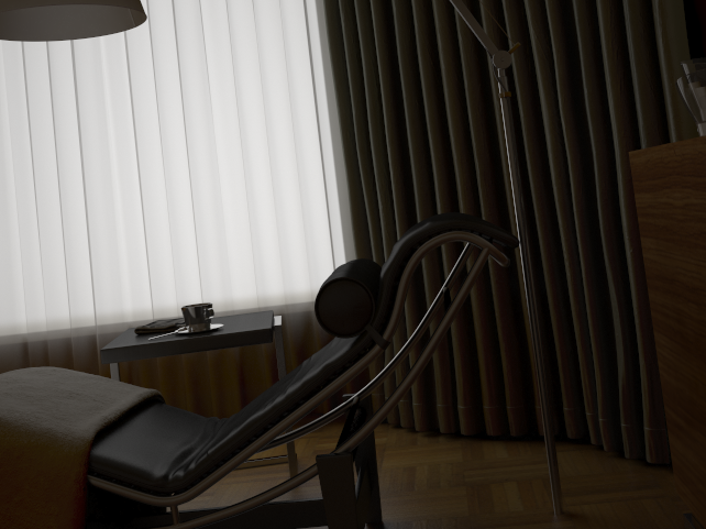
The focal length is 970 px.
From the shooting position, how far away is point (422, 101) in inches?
136

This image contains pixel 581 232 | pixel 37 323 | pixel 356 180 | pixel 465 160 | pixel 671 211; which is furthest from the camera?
pixel 37 323

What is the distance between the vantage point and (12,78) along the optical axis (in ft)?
13.0

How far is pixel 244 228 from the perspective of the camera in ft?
13.0

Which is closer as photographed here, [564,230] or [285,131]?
[564,230]

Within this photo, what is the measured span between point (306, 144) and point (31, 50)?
4.01 feet

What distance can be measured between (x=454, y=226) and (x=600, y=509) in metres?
0.98

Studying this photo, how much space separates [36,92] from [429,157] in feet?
5.57

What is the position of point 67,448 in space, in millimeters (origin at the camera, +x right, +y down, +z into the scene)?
(-611, 388, 2152)

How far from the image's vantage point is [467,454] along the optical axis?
10.7ft

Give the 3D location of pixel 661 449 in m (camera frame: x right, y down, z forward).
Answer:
(0.87, 0.52, 2.85)

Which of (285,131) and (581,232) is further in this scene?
(285,131)

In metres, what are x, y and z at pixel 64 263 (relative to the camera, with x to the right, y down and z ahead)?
(-1.19, -0.01, 4.03)

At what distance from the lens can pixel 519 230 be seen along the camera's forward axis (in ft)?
8.42

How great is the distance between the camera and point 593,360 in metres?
3.11

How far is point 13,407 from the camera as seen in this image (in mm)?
2268

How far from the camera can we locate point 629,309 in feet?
9.57

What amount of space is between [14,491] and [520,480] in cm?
145

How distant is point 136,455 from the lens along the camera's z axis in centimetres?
223

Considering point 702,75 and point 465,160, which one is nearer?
point 702,75

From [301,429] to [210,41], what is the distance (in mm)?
1878

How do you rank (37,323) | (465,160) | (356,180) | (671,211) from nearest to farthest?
1. (671,211)
2. (465,160)
3. (356,180)
4. (37,323)

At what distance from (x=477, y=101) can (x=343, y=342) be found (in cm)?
129
